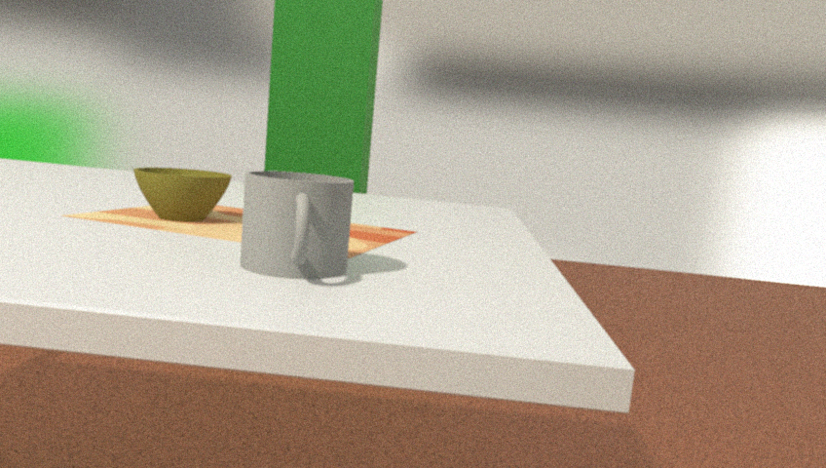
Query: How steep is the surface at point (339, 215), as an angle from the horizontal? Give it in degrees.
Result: 90 degrees
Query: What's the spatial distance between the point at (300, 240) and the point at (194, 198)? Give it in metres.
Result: 0.29m
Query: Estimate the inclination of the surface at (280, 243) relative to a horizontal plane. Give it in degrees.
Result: 90 degrees
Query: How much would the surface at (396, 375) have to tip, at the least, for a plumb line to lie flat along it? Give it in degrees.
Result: 0 degrees
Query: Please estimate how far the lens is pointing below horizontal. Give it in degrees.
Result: 8 degrees
